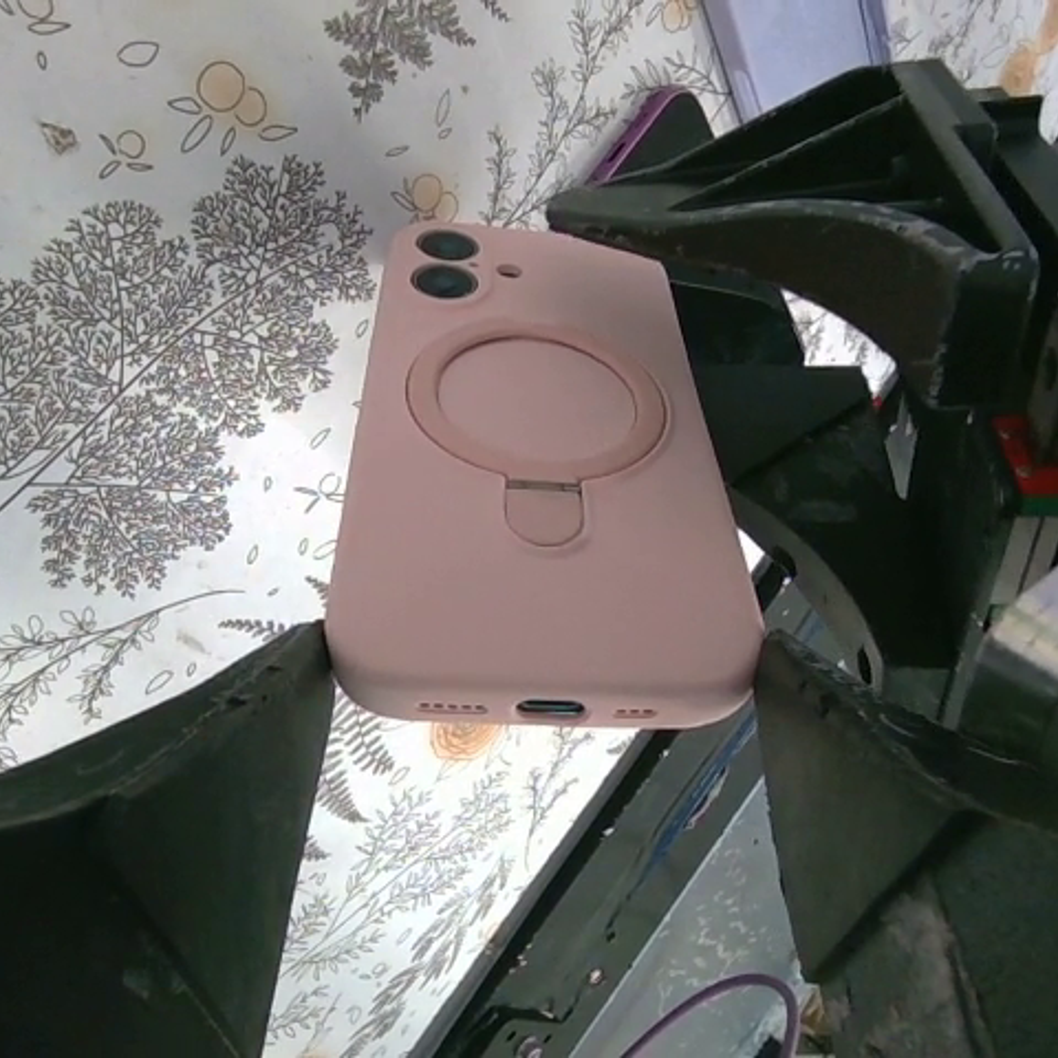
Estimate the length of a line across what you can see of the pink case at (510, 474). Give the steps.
Actual span ≈ 7.1 cm
Endpoints: (351, 467), (721, 484)
Span in the image = √((721 − 351)² + (484 − 467)²) = 370 px
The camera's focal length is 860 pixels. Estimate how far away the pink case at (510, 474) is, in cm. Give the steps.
Distance = focal length × actual span ÷ span in the image = 860 × 7.1 ÷ 370 = 16.5 cm
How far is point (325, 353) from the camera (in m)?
0.235
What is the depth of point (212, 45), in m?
0.187
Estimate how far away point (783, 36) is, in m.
0.300
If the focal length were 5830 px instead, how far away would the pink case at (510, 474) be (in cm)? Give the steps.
Distance = focal length × actual span ÷ span in the image = 5830 × 7.1 ÷ 370 = 111.9 cm
